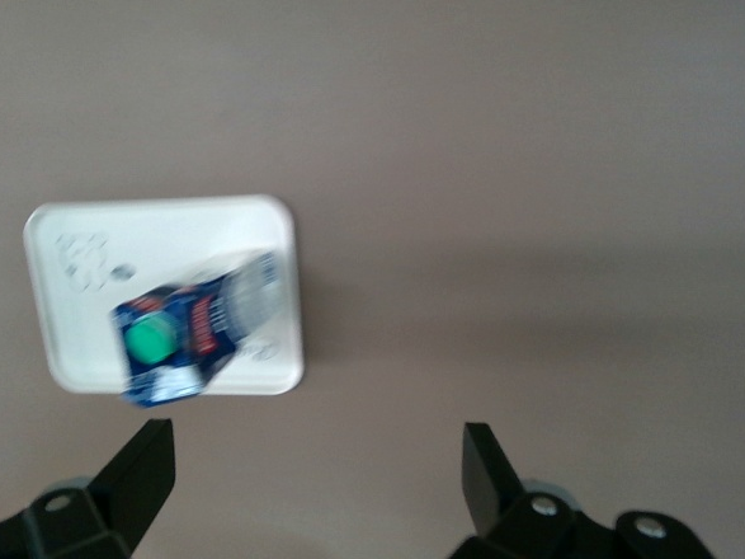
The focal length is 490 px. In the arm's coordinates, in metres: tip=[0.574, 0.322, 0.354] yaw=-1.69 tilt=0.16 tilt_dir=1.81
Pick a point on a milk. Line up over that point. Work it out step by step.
Milk: pixel (189, 325)
Where the gripper would land: (392, 255)
Gap right in the picture ~ -0.135 m
Gap up in the picture ~ -0.022 m
Picture right, in the arm's axes = (cos(yaw), sin(yaw)) = (cos(-1.69), sin(-1.69)) = (-0.119, -0.993)
Picture up, in the arm's axes = (-sin(yaw), cos(yaw)) = (0.993, -0.119)
Move = gap right * picture right + gap up * picture up = -0.135 * (-0.119, -0.993) + (-0.022) * (0.993, -0.119) = (-0.006, 0.137) m
Goal = tip + move = (0.574, 0.322) + (-0.006, 0.137) = (0.568, 0.459) m
Distance to move = sqrt((-0.006)**2 + 0.137**2) = 0.137 m
Lined up before the move (within 0.02 m)? 0.137 >= 0.02, so no
